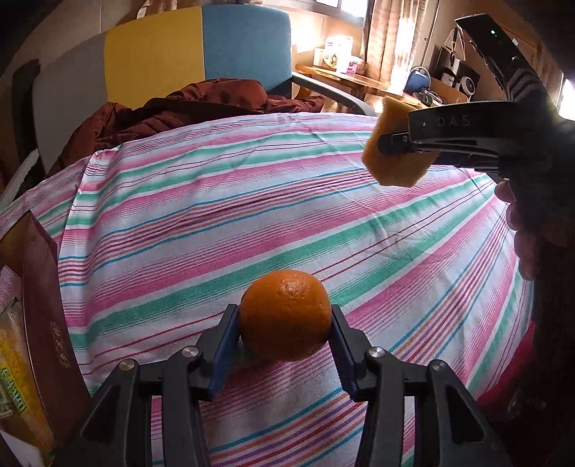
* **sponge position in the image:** (389, 168)
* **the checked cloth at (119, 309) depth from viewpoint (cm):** Not found.
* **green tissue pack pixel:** No green tissue pack in this image.
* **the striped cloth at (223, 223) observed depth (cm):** 17.6
